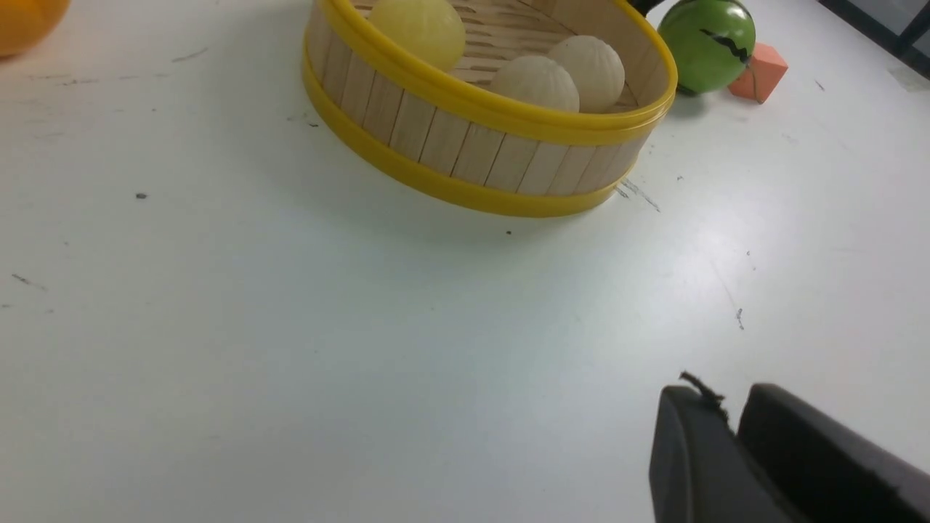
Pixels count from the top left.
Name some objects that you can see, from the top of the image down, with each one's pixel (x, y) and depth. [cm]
- yellow round fruit: [432, 31], 35.9 cm
- green round fruit: [711, 43], 48.6 cm
- orange block: [767, 66], 54.7 cm
- pale white ball: [596, 70], 39.1 cm
- pale white ball: [539, 80], 35.1 cm
- yellow-rimmed wooden basket: [446, 137], 33.1 cm

